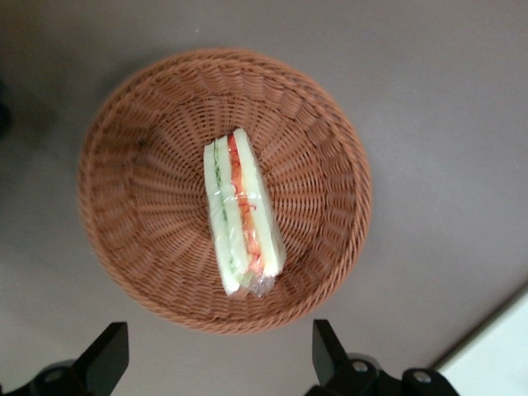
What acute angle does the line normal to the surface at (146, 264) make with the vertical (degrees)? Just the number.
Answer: 53
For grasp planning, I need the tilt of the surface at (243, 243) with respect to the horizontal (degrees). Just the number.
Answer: 27
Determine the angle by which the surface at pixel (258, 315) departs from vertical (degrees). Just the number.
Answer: 16
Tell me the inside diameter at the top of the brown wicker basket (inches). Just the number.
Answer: 11
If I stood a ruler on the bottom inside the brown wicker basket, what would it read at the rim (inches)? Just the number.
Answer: 2
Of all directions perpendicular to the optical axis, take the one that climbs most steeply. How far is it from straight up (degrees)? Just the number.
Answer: 76
